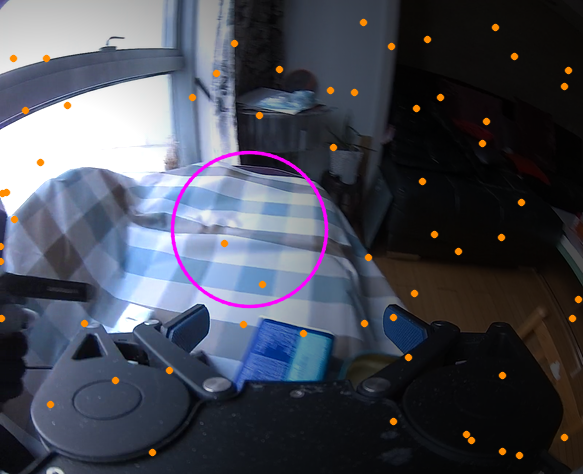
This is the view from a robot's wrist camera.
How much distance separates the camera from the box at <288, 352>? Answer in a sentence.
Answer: The box at <288, 352> is at a depth of 29.7 centimeters.
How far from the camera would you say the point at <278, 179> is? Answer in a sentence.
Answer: The camera is separated from the point at <278, 179> by 76.9 centimeters.
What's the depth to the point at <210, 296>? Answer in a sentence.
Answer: The camera sees the point at <210, 296> at a depth of 43.2 centimeters.
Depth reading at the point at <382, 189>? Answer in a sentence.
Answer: The distance from the camera to the point at <382, 189> is 107.4 centimeters.
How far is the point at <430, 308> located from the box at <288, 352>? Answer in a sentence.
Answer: Measured point to point, the point at <430, 308> and the box at <288, 352> are 81.7 centimeters apart.
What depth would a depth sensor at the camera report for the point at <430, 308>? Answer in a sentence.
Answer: The estimated depth of the point at <430, 308> from the camera is 92.3 centimeters.
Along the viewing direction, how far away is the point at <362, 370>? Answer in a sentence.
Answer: The camera sees the point at <362, 370> at a depth of 33.7 centimeters.
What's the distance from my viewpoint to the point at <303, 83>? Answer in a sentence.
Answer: The camera sees the point at <303, 83> at a depth of 103.0 centimeters.
